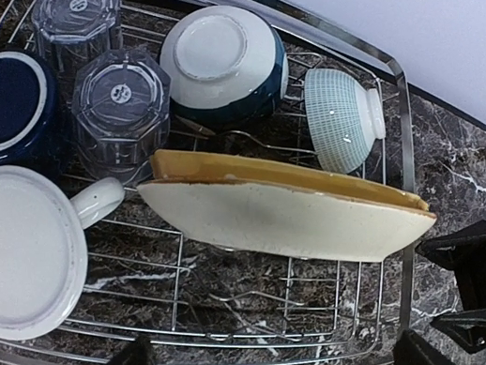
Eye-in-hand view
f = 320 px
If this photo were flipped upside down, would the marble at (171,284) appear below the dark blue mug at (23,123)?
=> no
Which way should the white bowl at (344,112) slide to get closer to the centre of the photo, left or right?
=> left
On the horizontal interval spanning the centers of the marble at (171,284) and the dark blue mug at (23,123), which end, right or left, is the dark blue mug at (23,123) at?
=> left
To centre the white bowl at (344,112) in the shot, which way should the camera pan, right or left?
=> right
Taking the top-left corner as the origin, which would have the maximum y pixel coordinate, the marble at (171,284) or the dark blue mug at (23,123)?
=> the marble
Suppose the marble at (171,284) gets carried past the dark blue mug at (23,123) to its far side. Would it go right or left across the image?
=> left
